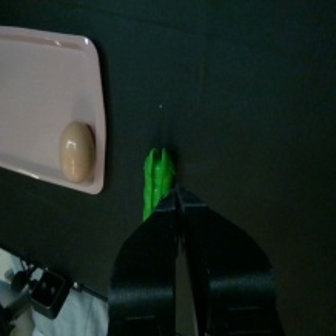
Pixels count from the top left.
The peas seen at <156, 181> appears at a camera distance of 28.9 centimeters.
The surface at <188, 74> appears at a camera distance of 26.3 centimeters.
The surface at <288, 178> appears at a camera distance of 25.6 centimeters.
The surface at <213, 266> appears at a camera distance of 7.6 centimeters.
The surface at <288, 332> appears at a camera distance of 30.7 centimeters.
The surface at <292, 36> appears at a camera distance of 22.3 centimeters.
